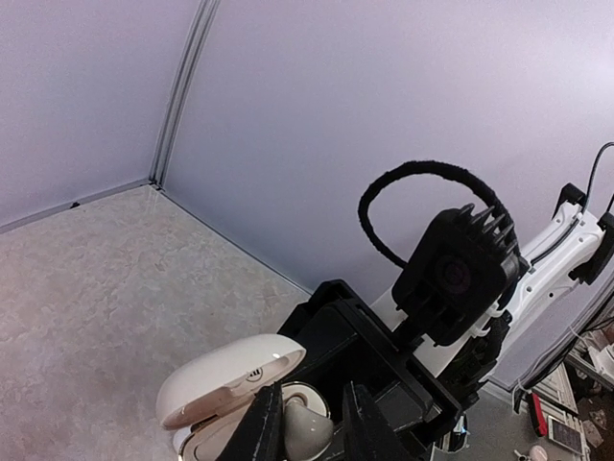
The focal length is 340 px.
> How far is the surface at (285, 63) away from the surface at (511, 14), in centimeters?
43.9 centimeters
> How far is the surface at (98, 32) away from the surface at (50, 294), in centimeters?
45.0 centimeters
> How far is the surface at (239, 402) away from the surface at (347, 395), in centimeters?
3.6 centimeters
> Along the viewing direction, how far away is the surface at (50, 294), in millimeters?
399 millimeters
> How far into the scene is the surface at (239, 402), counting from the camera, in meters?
0.098 meters
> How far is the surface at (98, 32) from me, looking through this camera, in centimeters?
44.9 centimeters
